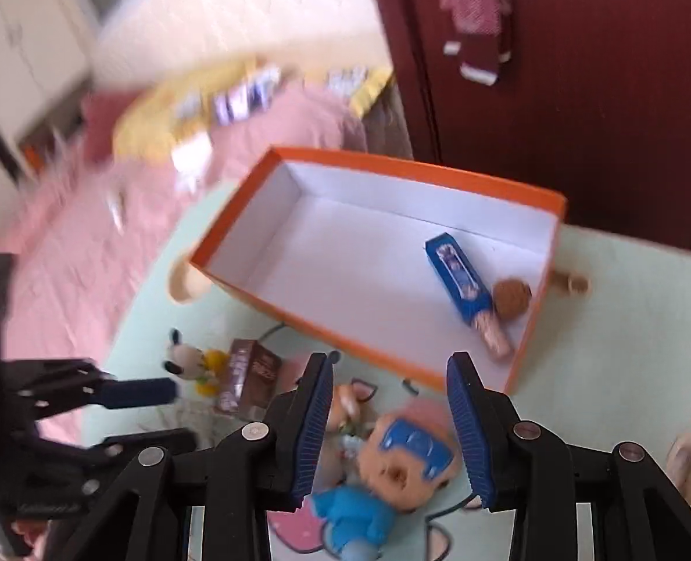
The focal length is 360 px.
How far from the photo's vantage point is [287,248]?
29.0 cm

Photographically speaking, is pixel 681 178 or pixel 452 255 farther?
pixel 681 178

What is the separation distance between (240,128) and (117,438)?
25.91 inches

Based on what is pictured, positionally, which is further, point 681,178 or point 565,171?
point 565,171

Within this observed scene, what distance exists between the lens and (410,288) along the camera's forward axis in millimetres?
238

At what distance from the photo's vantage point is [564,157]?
605mm

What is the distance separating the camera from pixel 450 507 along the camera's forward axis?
0.548 feet

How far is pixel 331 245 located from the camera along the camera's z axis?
27.6 cm

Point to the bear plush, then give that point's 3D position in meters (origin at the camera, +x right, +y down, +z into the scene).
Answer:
(405, 462), at (0.028, 0.091, 0.162)

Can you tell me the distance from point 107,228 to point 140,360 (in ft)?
1.792

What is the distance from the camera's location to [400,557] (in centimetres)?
16.0

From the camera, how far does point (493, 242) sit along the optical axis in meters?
0.233

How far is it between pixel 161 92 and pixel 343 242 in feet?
2.945

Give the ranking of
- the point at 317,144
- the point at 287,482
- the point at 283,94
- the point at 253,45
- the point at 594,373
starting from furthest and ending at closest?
the point at 253,45 > the point at 283,94 > the point at 317,144 > the point at 594,373 > the point at 287,482

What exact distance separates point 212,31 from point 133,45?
0.647 meters

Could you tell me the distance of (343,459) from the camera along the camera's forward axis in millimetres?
186

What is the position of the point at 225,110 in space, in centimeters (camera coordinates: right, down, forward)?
(-29.1, -39.3, 74.3)

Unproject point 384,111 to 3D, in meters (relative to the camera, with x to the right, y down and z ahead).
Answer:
(0.078, -0.366, 0.717)
